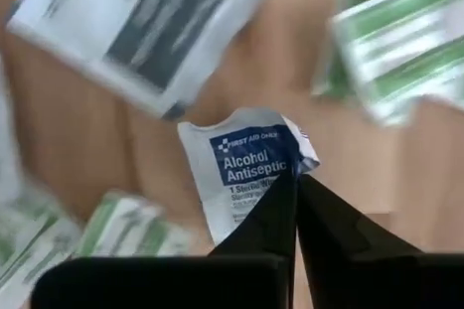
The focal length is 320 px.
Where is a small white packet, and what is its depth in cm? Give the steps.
Position in the image: (240, 150)
Opposite edges: (196, 184), (311, 147)
Span in the image = √((311 − 196)² + (184 − 147)²) = 121 px
Real span ≈ 4.1 cm
Distance from the camera = focal length × real span / span in the image = 320 × 4.1 / 121 = 10.8 cm
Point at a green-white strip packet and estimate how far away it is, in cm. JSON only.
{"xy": [426, 34], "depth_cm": 10.0}
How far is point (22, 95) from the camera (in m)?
0.100
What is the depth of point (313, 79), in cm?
10.5
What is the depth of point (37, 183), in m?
0.106
